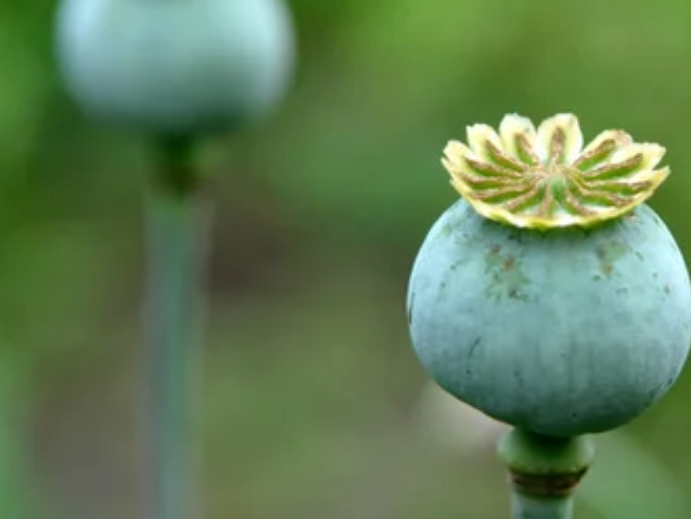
<question>Which one is more distant from the lens: the green seed pod @ (551, 280) or the small blurred pod @ (173, 19)?</question>
<answer>The small blurred pod, I'd say.</answer>
<question>Measure how far the small blurred pod @ (173, 19) and the surface at (561, 248) are from each other. No need to be exact.</question>
<answer>Best guess: 176 millimetres.</answer>
<question>Is the star-shaped stigma @ (553, 173) in excess of 600 millimetres from the lens? Return a boolean.</question>
<answer>False</answer>
<question>Kindly provide the distance between the pod stem @ (171, 383) and the star-shaped stigma @ (553, 173). No need to be exact.</question>
<answer>Around 177 millimetres.</answer>
<question>what depth is the pod stem @ (171, 383) at
No need to be exact.</question>
<answer>That's 502 millimetres.</answer>
